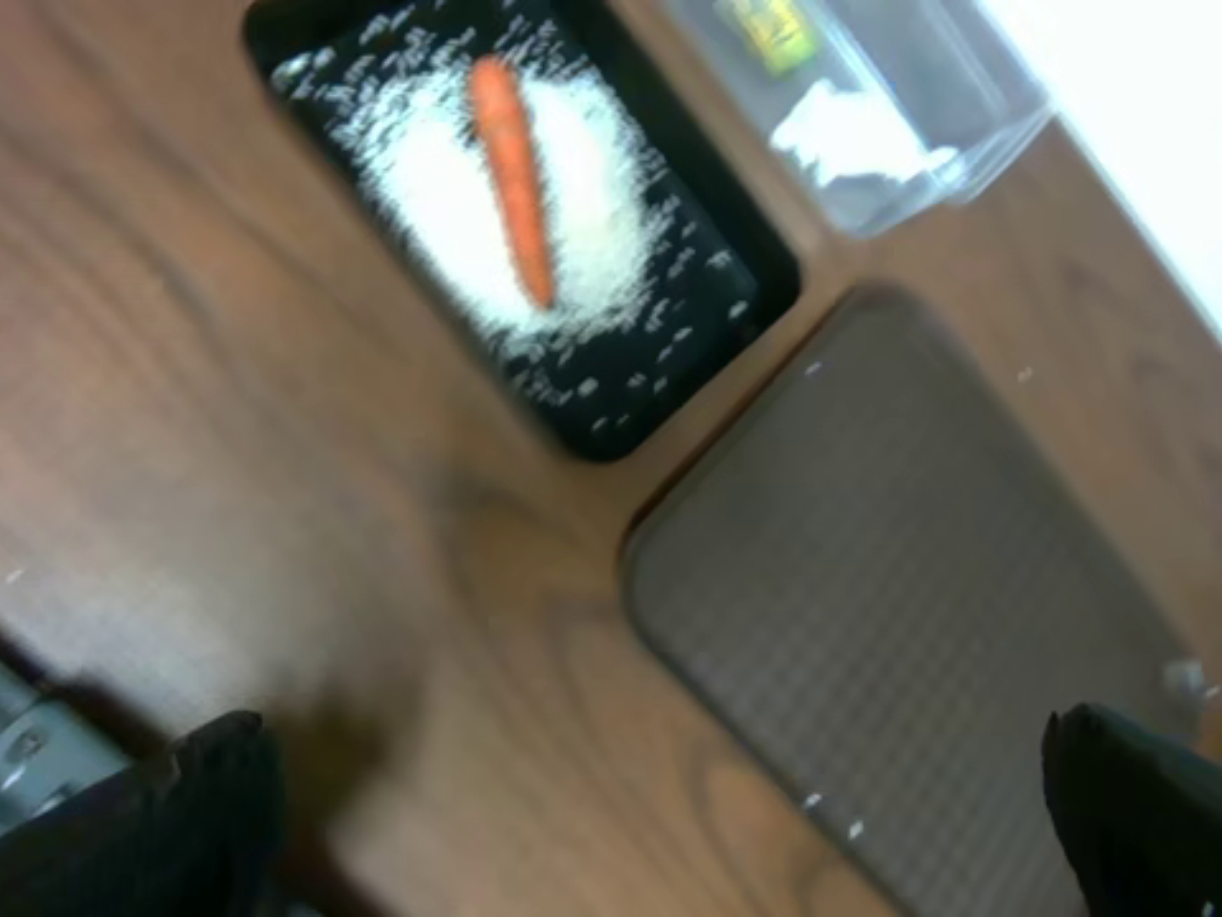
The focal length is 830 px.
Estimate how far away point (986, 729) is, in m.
0.533
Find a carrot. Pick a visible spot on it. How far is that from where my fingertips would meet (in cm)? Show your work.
Where the fingertips would meet: pixel (649, 753), depth ≈ 9.5 cm
Carrot: pixel (495, 100), depth ≈ 42.9 cm
Forward = object depth − fingertip depth = 42.9 − 9.5 = 33.4 cm
Right of the fingertips ≈ -8.4 cm
Down from the fingertips ≈ -22.1 cm
Distance = √(forward² + right² + down²) = √(33.4² + (-8.4)² + (-22.1)²) = 40.9 cm
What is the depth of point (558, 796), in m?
0.418
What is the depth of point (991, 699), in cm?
53.8
